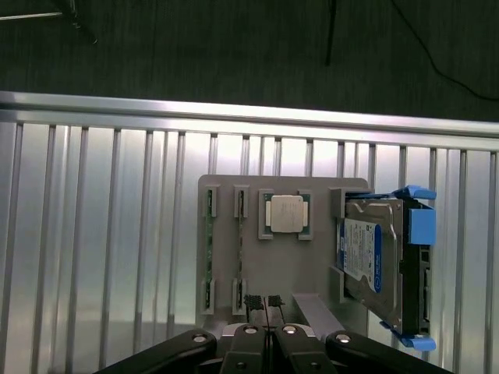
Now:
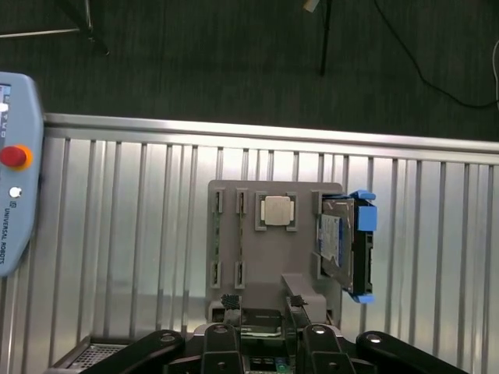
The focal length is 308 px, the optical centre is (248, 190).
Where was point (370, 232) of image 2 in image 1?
[426, 246]
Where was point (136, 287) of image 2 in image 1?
[107, 312]
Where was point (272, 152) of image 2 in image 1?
[279, 139]
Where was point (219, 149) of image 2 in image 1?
[212, 135]
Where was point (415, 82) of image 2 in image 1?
[427, 73]
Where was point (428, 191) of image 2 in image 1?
[475, 188]
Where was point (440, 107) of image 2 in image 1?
[455, 100]
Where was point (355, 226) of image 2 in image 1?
[404, 237]
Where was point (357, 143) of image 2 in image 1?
[385, 129]
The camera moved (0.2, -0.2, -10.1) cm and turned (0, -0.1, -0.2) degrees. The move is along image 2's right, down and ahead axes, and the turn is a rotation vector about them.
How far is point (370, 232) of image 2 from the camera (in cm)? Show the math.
Match in image 1: (426, 246)
Lens distortion: small
With the camera's turn undone = (426, 246) rotated by (0, 0.1, 0.2) degrees = (427, 247)
Disparity in x = 427 - 370 = 57 px
Pixels from centre = 427 - 248 = 179 px
Depth = (focal length * move right - pixels from centre * move ahead) / disparity = (308 * 0.2 - 179 * (-10.1)) / 57 = (61.6 - (-1807.9)) / 57 = 1869.5 / 57 = 32.8 cm
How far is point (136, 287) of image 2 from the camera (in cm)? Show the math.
Match in image 1: (107, 312)
Lens distortion: small
With the camera's turn undone = (107, 312) rotated by (0, 0.1, 0.2) degrees = (107, 311)
Disparity in x = 107 - 136 = -29 px
Pixels from centre = 107 - 248 = -141 px
Depth = (focal length * move right - pixels from centre * move ahead) / disparity = (308 * 0.2 - (-141) * (-10.1)) / (-29) = (61.6 - 1424.1) / (-29) = -1362.5 / (-29) = 47.0 cm
